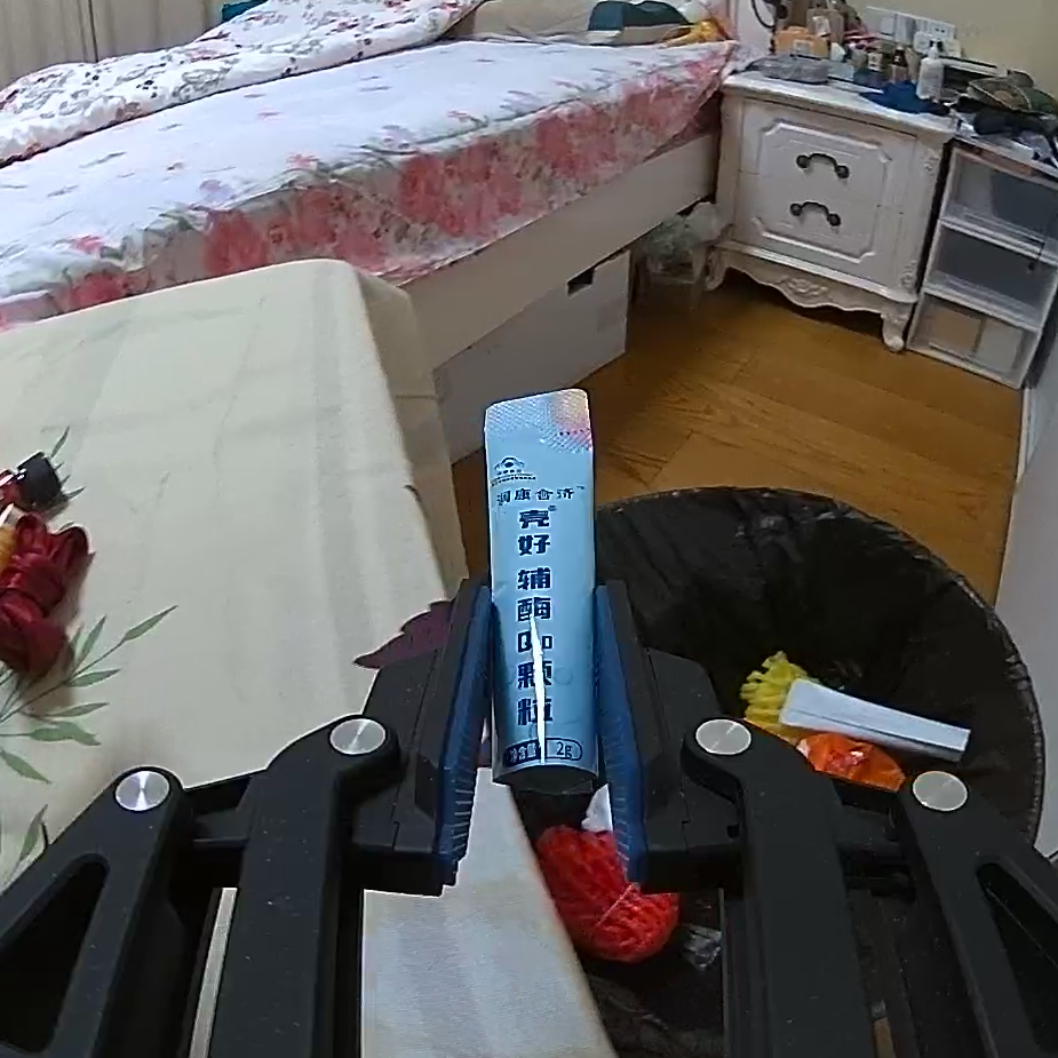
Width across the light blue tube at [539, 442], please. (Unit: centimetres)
1.7 centimetres
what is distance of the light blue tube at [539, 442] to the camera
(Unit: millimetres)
146 millimetres
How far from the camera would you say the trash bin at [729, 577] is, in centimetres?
34.5 centimetres
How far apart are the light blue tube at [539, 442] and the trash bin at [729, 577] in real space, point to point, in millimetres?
232 millimetres
